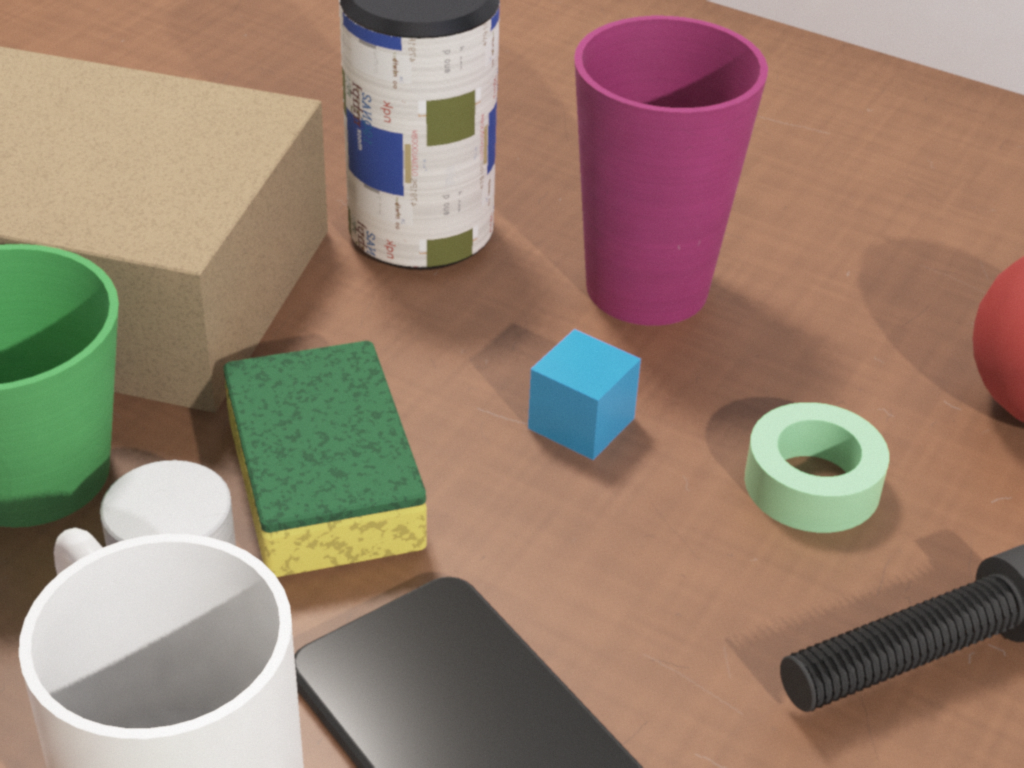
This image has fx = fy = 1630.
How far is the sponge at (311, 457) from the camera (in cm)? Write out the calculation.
True size: about 6.1 cm
Edges: (241, 471), (407, 440)
Apparent size = sqrt((407 - 241)^2 + (471 - 440)^2) = 169 px
Distance = focal length * true size / apparent size = 1630 * 6.1 / 169 = 58.8 cm
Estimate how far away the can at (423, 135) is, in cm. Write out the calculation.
True size: about 6.4 cm
Edges: (345, 135), (495, 135)
Apparent size = 495 - 345 = 150 px
Distance = focal length * true size / apparent size = 1630 * 6.4 / 150 = 69.5 cm
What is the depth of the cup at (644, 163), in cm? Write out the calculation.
True size: about 12.8 cm
Edges: (604, 311), (684, 17)
Apparent size = sqrt((684 - 604)^2 + (311 - 17)^2) = 305 px
Distance = focal length * true size / apparent size = 1630 * 12.8 / 305 = 68.4 cm
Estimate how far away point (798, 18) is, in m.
0.905
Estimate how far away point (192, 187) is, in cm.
64.6
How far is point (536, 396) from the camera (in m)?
0.634
